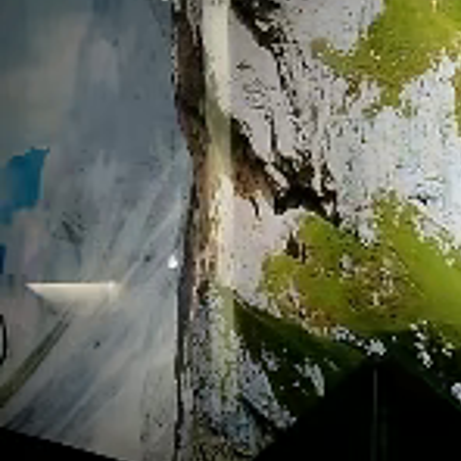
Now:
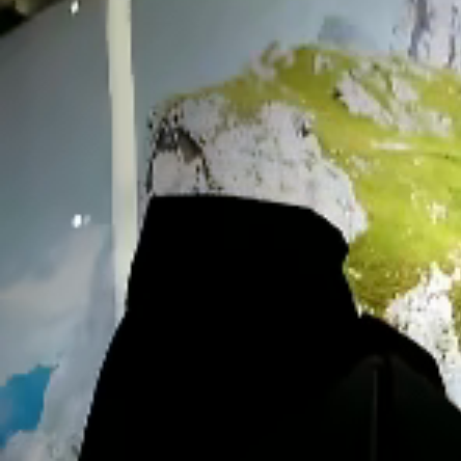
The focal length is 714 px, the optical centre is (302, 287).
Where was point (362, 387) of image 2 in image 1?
on the gripper
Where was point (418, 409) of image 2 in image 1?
on the gripper
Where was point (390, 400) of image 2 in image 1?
on the gripper
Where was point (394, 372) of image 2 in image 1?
on the gripper
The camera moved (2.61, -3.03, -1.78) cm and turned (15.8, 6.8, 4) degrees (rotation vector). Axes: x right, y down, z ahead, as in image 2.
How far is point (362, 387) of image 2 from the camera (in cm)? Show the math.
Match in image 1: it moves with the camera, so can't triangulate
Depth ≈ 14.0 cm
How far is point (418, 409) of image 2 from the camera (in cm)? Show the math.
Match in image 1: it moves with the camera, so can't triangulate
Depth ≈ 13.0 cm
